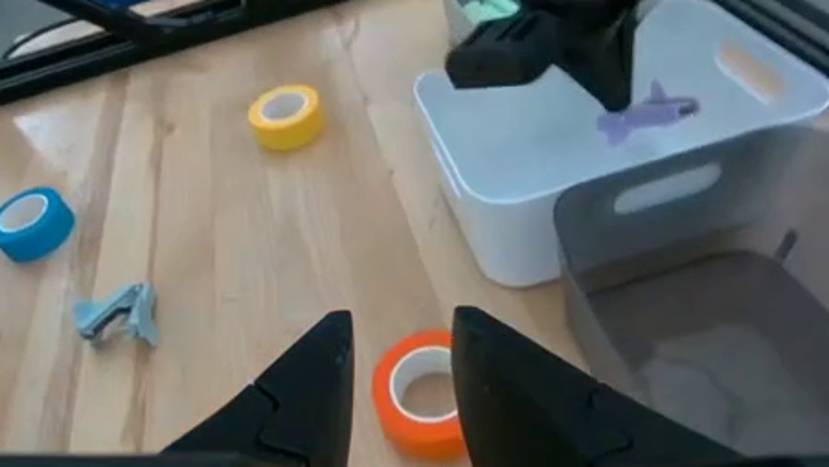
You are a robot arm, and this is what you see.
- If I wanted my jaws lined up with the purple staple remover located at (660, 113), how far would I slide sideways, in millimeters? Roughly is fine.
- Right 211 mm.
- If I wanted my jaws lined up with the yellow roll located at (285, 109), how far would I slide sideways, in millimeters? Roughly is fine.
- Left 60 mm.
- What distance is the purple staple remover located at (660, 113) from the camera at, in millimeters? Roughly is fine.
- About 411 mm.
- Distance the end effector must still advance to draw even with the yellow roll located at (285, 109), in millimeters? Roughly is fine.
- About 418 mm.
